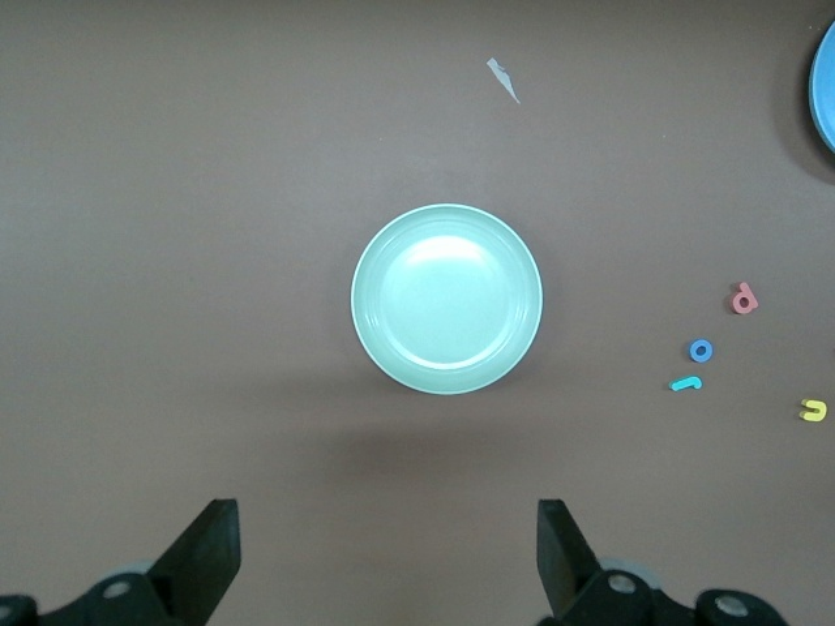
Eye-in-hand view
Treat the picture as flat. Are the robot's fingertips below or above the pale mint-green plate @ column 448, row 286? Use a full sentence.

In the picture, the robot's fingertips are below the pale mint-green plate @ column 448, row 286.

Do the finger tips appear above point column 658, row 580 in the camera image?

Yes.

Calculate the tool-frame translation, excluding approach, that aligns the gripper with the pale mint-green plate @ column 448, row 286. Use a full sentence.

The alignment correction needed for the pale mint-green plate @ column 448, row 286 in the gripper's frame is 1.5 inches right and 2.5 inches up.

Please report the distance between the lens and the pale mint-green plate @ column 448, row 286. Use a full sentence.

The pale mint-green plate @ column 448, row 286 lies at roughly 21.3 inches from the camera.

